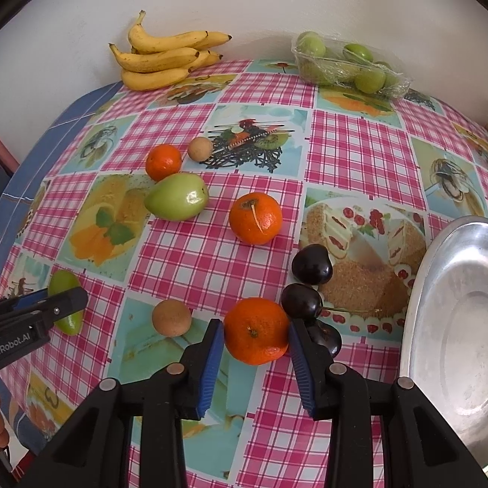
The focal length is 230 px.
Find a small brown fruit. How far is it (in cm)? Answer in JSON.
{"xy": [170, 317], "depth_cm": 13.8}
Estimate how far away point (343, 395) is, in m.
0.060
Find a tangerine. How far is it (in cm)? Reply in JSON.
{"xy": [255, 333], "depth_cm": 11.6}
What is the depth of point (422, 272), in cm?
12.0
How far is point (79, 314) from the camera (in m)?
0.147
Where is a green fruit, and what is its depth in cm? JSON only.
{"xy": [176, 197], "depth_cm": 15.9}
